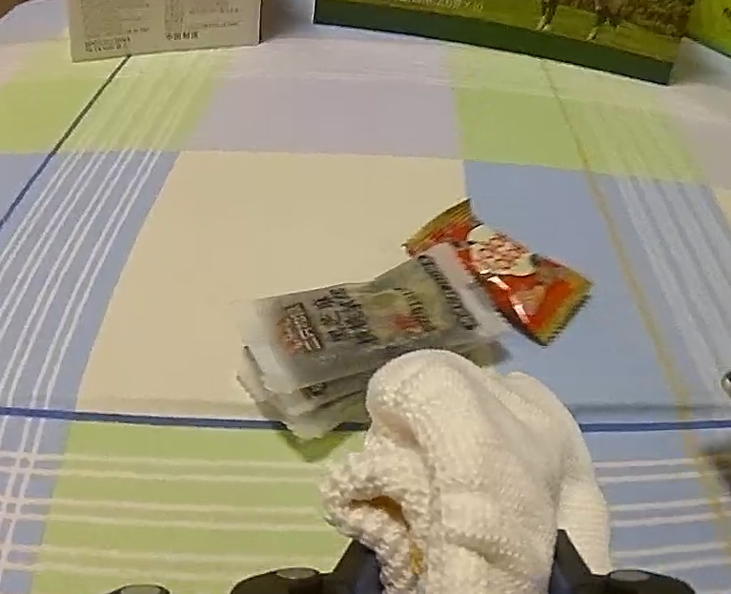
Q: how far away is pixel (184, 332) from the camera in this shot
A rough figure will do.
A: The camera depth at pixel (184, 332) is 10 in.
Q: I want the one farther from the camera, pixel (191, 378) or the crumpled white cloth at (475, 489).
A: From the camera's viewpoint, the farther of pixel (191, 378) and the crumpled white cloth at (475, 489) is pixel (191, 378).
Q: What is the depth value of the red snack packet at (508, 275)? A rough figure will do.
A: Measured from the camera, the red snack packet at (508, 275) is 11 in away.
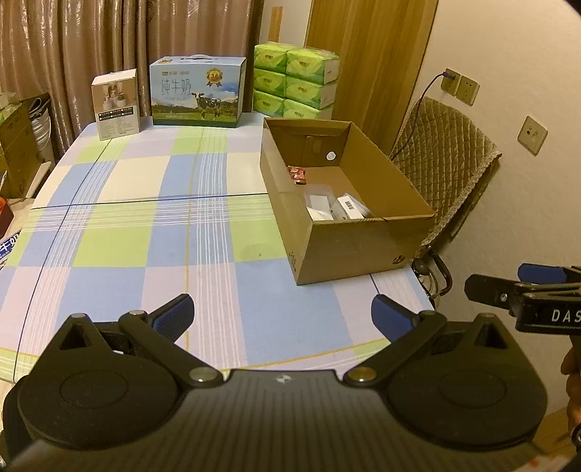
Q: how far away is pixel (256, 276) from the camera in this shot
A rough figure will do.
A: The camera depth at pixel (256, 276) is 17 in.
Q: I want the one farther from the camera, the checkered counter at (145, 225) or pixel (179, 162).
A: From the camera's viewpoint, the farther of the checkered counter at (145, 225) and pixel (179, 162) is pixel (179, 162).
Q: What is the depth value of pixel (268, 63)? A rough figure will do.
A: Measured from the camera, pixel (268, 63) is 30 in away.
